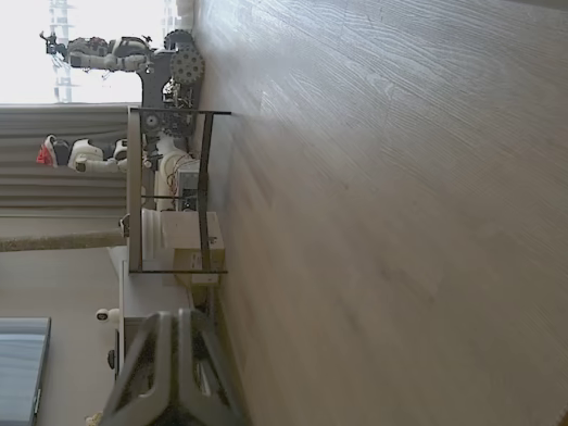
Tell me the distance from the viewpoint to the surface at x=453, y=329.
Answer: 835 millimetres or so.
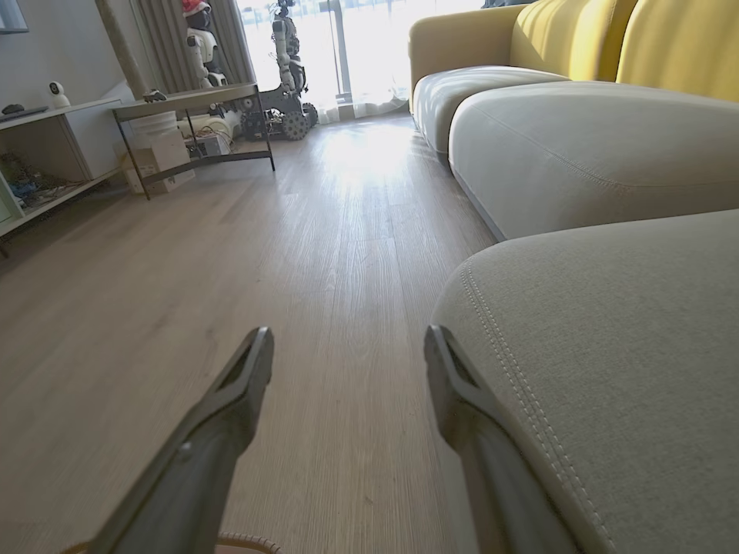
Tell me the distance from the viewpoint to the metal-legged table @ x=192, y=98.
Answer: 1697 millimetres or so.
